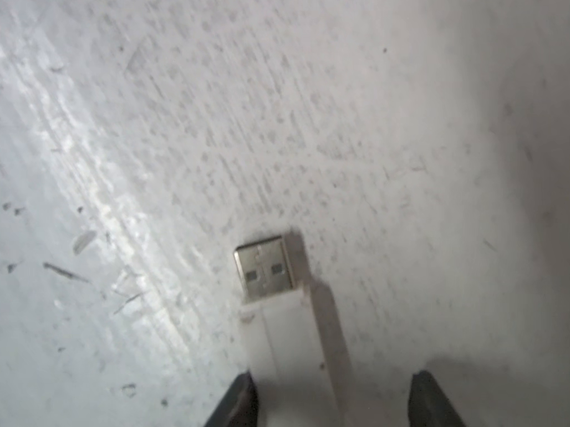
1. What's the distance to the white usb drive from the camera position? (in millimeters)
Around 92mm.
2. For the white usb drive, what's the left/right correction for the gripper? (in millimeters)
10mm to the left.
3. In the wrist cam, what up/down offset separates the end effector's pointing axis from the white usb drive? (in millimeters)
7mm up.
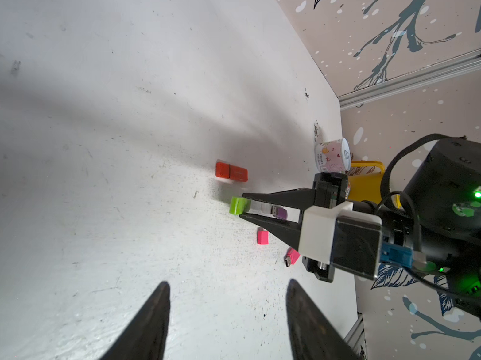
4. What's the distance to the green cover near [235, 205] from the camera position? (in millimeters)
Around 235mm.
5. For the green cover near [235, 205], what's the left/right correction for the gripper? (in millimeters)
10mm to the right.
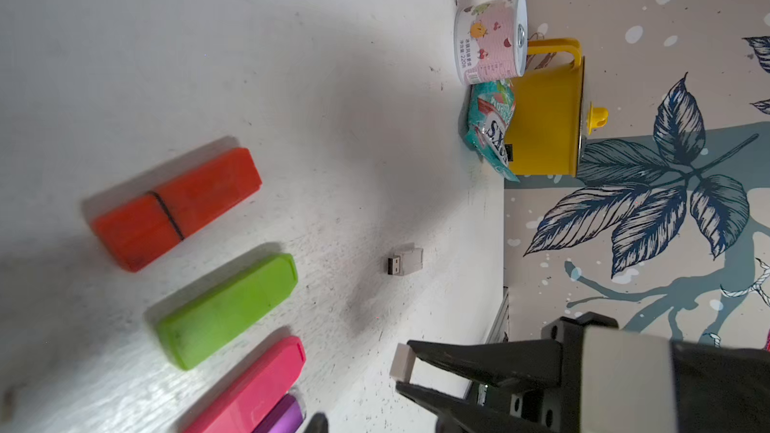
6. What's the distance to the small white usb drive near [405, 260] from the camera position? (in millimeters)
Around 251mm.
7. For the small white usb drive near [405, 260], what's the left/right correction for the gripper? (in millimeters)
19mm to the right.
